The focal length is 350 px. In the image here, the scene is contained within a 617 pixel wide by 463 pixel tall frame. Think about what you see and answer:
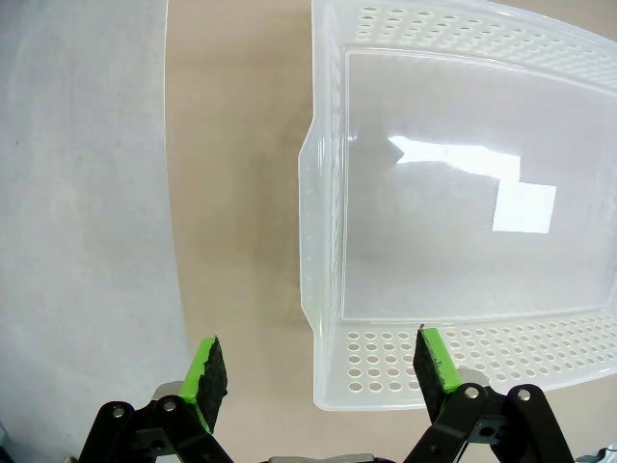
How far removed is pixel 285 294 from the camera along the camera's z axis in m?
0.245

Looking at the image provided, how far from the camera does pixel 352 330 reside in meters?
0.240

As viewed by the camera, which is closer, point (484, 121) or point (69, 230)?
point (484, 121)

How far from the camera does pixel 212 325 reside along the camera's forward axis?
10.22 inches

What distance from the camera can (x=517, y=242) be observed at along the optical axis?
0.715ft

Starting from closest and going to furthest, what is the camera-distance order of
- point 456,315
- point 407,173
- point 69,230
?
point 407,173 < point 456,315 < point 69,230

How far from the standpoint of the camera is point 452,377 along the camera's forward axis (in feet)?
0.330

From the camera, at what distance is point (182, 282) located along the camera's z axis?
24.8cm

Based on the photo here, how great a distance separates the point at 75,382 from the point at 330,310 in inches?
63.64

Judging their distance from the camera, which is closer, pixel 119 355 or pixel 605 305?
pixel 605 305

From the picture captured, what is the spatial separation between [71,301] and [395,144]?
131.3cm

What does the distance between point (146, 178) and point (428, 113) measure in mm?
883

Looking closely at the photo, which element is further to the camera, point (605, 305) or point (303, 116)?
point (605, 305)

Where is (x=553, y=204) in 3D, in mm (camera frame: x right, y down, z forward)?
(175, -22, 206)

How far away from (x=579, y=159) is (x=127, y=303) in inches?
47.47

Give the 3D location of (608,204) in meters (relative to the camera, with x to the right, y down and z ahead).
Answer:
(0.236, -0.025, 0.200)

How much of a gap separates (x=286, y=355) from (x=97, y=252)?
0.987 meters

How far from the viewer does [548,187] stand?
0.663ft

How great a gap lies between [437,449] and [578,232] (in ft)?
0.754

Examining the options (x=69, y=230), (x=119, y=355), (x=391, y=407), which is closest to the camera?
(x=391, y=407)

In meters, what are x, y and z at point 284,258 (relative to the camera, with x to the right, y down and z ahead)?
(-0.016, 0.015, 0.235)

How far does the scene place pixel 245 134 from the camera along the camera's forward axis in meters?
0.208

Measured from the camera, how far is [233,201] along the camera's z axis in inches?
8.79
